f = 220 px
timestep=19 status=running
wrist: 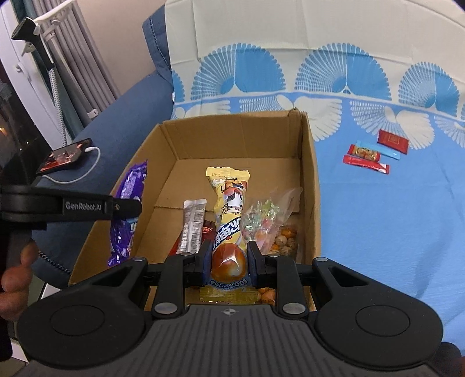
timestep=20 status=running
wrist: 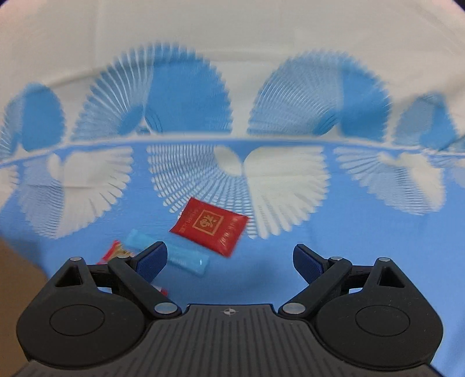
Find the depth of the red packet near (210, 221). Depth: 10.1 inches.
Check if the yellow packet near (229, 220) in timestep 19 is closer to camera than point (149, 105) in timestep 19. Yes
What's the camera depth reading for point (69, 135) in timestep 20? I'd say 11.7 inches.
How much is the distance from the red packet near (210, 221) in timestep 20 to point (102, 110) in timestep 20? 10.1 inches
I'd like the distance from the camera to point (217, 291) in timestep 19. It's roughly 4.4 inches from the lens.
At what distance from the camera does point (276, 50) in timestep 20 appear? It's roughly 10.7 inches from the lens.
